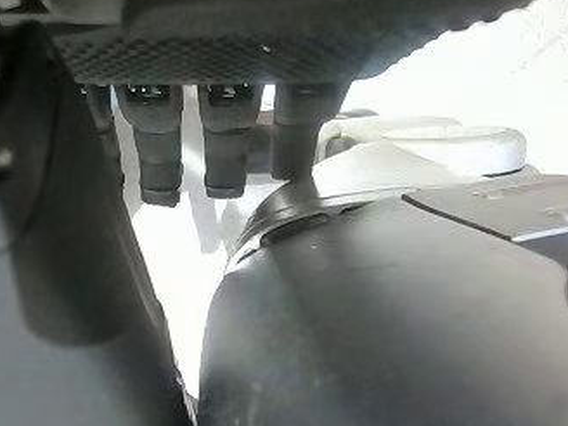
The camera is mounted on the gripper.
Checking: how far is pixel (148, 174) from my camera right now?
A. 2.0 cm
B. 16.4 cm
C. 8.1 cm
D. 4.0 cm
B. 16.4 cm

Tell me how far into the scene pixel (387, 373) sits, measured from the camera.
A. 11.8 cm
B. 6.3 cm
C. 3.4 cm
B. 6.3 cm

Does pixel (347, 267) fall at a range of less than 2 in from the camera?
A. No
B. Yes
A. No

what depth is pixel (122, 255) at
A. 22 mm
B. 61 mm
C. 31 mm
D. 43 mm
B. 61 mm

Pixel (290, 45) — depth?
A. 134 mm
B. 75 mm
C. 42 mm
B. 75 mm

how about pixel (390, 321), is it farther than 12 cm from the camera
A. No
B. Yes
A. No

